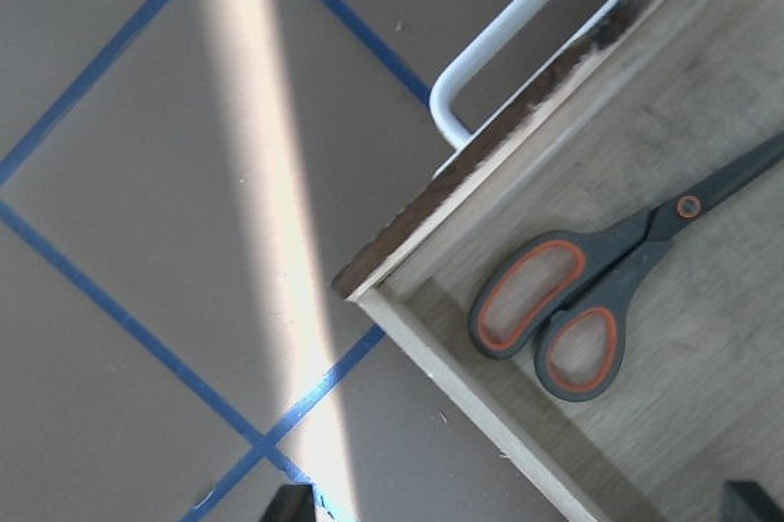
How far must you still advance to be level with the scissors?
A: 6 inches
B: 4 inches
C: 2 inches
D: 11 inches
A
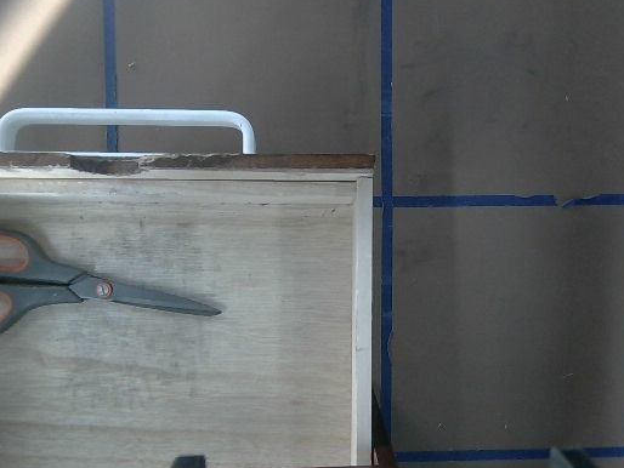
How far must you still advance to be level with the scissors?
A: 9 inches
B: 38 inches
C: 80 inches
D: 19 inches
A
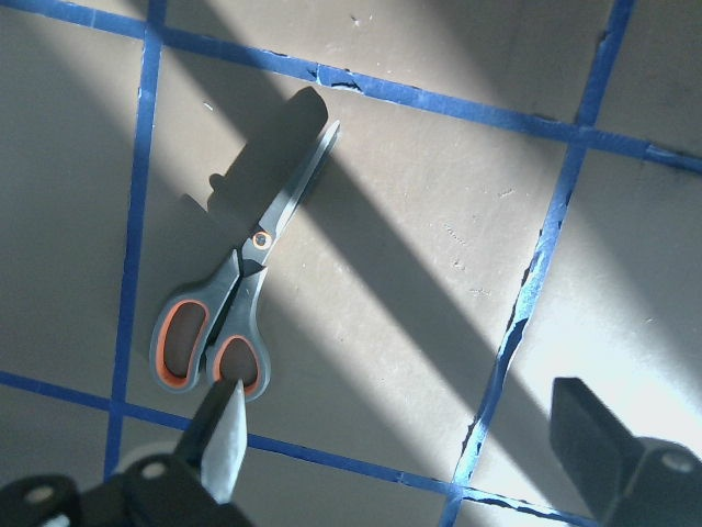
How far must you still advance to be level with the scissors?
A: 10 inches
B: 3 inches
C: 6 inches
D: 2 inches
C
